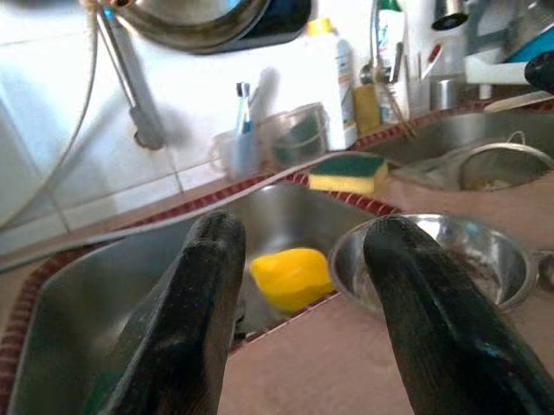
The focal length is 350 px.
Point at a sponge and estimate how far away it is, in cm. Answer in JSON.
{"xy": [352, 173], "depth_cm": 47.8}
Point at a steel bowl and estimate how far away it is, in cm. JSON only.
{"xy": [497, 263], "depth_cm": 27.7}
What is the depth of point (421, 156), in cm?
77.3
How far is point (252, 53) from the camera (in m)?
0.623
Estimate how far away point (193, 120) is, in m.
0.605
